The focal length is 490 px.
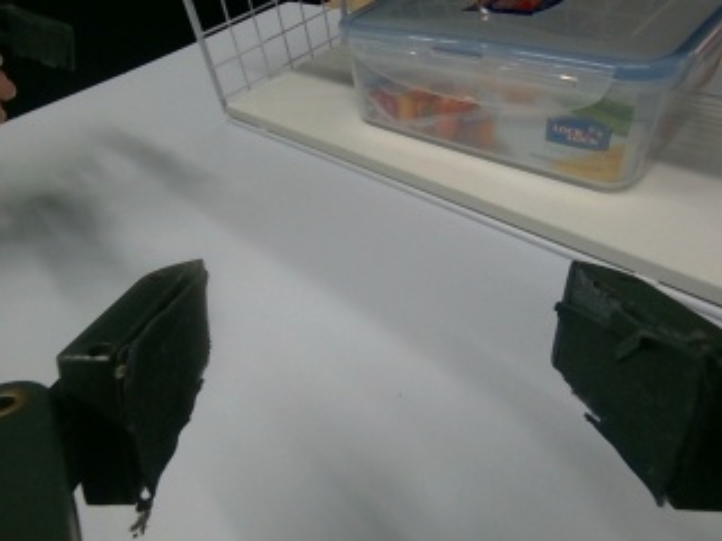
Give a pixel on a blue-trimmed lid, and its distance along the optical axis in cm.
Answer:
(533, 77), 23.4 cm

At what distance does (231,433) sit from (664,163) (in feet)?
0.84

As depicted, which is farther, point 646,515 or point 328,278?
point 328,278

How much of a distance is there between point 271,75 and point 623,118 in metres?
0.32

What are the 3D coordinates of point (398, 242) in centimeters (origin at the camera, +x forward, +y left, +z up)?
(27.0, -2.0, 1.5)

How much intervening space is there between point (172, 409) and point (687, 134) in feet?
1.02

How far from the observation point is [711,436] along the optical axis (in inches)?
2.67

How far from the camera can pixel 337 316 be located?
0.24 meters

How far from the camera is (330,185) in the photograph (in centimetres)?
31.8

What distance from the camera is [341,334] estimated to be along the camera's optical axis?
22.7 cm

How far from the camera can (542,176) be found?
272 mm

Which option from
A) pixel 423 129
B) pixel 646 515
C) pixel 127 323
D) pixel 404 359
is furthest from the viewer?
pixel 423 129

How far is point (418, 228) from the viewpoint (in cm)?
27.6

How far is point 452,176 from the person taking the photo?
0.28 metres

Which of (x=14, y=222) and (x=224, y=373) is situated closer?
(x=224, y=373)

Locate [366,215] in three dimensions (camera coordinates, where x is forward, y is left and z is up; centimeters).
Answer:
(29.1, -0.3, 3.3)

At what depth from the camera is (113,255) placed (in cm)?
29.4

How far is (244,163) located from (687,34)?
0.872 ft
